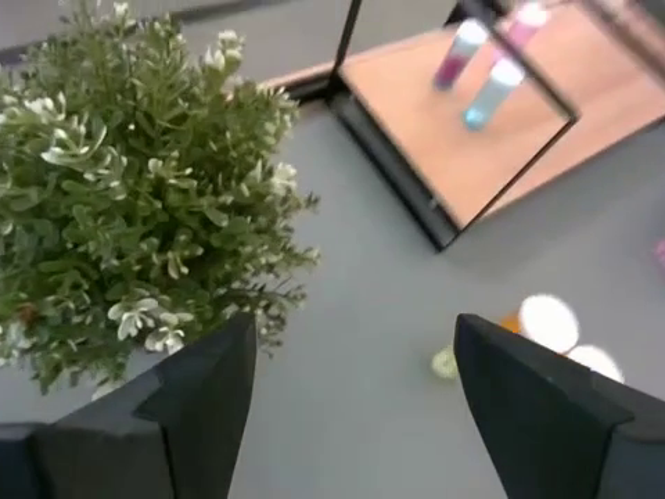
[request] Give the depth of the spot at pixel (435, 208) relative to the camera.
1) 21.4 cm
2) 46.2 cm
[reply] 2
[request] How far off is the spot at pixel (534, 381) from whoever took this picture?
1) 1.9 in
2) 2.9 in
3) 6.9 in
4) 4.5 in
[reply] 2
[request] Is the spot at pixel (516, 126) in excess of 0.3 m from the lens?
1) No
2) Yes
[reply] 2
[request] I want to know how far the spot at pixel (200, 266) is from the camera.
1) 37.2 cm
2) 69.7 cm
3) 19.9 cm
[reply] 3
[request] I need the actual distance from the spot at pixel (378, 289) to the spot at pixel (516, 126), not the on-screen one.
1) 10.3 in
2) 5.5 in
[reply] 1
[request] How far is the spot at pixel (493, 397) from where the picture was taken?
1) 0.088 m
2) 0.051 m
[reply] 1
